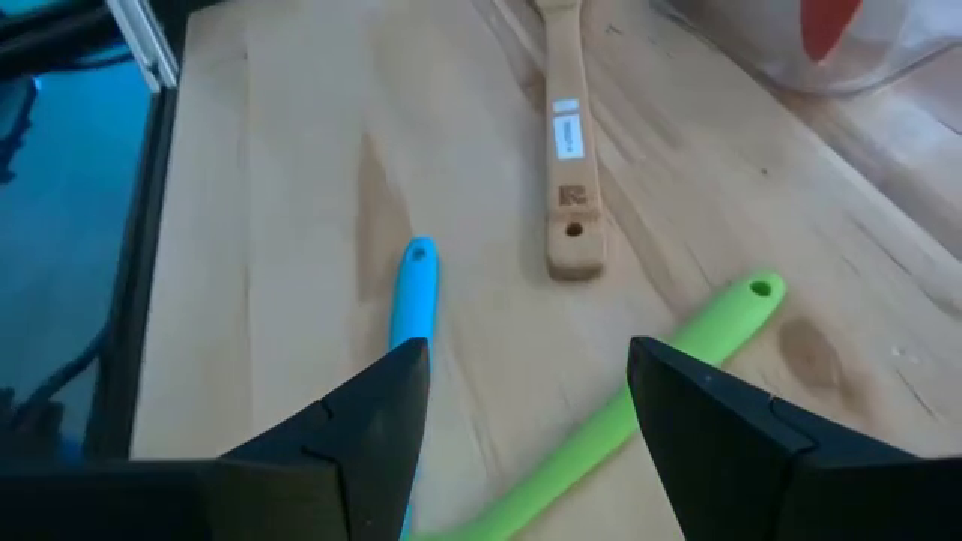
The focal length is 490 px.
Find the offset of the wooden spoon at (567,143) from the fingertip point, expressed in the gripper frame.
right 0.026 m, then up 0.031 m, then forward 0.140 m
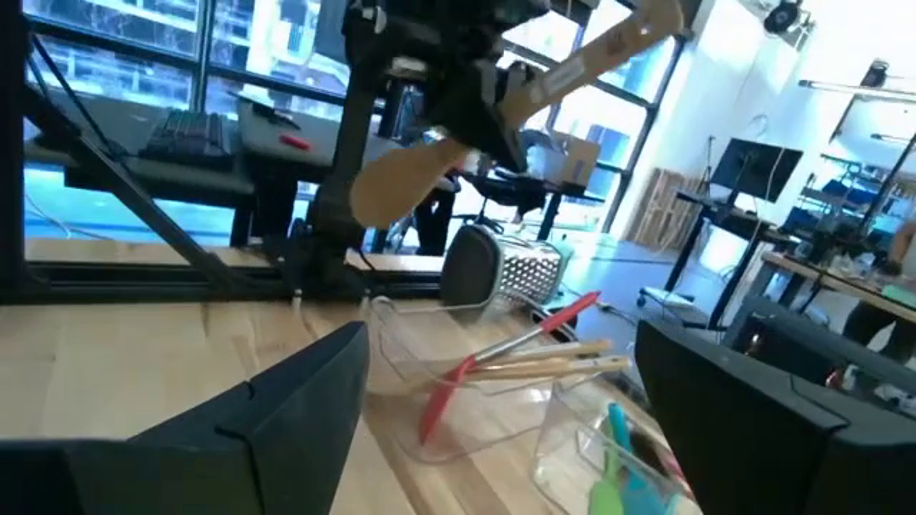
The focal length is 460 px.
Find the offset of the wooden spoon at (608,49) from the fingertip point, expressed in the gripper frame.
right 0.086 m, then up 0.078 m, then forward 0.249 m
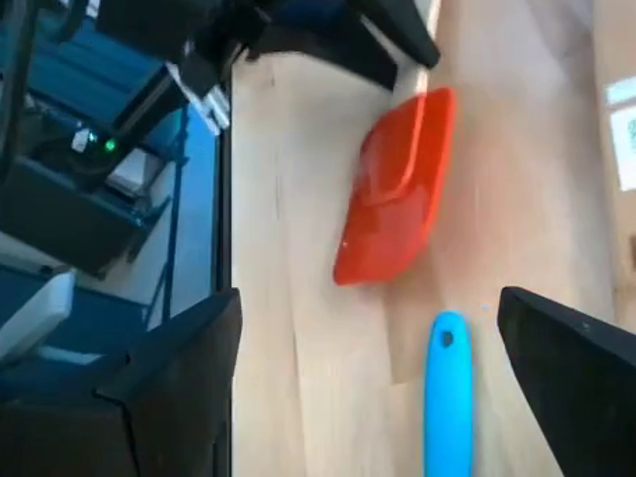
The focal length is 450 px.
Find the offset of the teal utensil from the fingertip point, expressed in the gripper frame.
right 0.028 m, then down 0.054 m, then forward 0.029 m
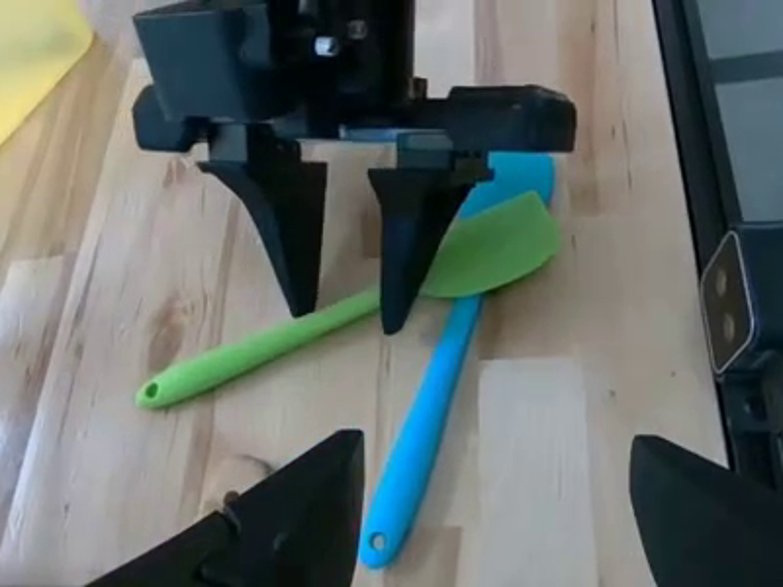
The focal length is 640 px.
Find the offset of the blade at (500,243) from the fingertip point, expressed in the gripper frame.
right 0.019 m, then up 0.005 m, then forward 0.196 m
